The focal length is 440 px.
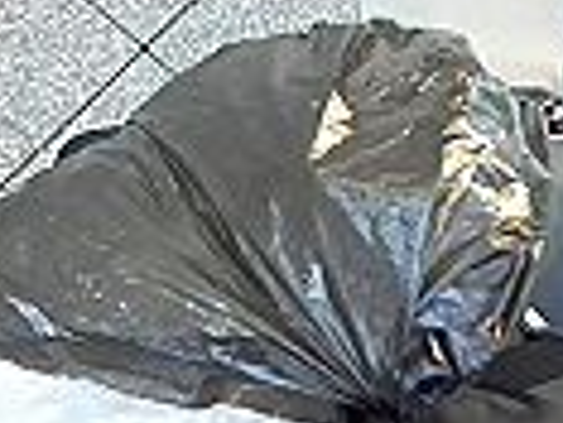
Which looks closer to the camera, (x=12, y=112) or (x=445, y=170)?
(x=445, y=170)

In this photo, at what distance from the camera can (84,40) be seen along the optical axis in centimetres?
72.2

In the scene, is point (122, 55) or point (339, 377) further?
point (122, 55)

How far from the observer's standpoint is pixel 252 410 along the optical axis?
5.61 inches

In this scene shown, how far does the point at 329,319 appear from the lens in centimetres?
12.4

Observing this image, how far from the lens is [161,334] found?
0.13 m

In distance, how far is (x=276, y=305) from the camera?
12.8 centimetres

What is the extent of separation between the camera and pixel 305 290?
0.13m

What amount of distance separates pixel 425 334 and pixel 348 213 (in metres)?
0.04

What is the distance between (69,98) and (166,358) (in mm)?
681

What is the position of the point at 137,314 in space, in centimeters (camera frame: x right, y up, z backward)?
(-4.4, -3.2, -13.5)

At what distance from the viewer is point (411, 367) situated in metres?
0.12

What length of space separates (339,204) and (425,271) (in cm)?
3.2

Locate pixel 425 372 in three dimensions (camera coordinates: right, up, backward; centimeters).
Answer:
(3.9, -4.4, -11.8)

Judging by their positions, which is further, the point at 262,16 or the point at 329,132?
the point at 262,16

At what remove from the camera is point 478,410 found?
9.0 cm

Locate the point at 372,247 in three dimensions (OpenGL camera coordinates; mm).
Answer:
(27, -11, -126)

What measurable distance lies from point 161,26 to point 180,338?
0.77m

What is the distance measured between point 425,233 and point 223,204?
0.07 metres

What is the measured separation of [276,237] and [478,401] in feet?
0.23

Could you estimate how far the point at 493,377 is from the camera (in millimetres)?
116
